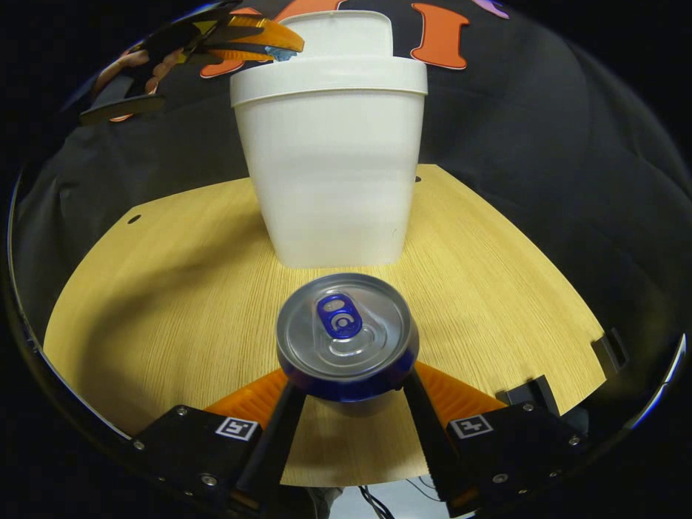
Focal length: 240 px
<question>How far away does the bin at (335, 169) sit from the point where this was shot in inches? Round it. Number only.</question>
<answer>8</answer>
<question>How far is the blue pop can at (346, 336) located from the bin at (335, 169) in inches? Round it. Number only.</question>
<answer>7</answer>
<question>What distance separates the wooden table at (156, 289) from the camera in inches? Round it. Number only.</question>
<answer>10</answer>
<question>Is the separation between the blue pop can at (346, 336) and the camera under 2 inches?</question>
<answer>no</answer>
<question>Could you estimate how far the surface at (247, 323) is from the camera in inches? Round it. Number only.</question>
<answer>9</answer>
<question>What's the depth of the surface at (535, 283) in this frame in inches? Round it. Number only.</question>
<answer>9</answer>
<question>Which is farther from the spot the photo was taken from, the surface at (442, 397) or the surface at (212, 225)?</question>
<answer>surface at (212, 225)</answer>
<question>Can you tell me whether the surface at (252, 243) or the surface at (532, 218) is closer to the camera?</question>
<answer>surface at (252, 243)</answer>
